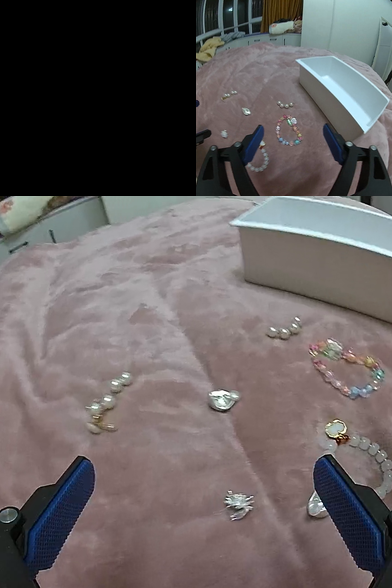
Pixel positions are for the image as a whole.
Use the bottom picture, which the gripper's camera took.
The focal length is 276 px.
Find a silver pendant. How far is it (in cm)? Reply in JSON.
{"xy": [222, 400], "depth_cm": 24.0}
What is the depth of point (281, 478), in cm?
19.2
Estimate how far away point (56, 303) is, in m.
0.384
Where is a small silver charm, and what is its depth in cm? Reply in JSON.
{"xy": [238, 504], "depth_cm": 17.5}
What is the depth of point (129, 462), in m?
0.197
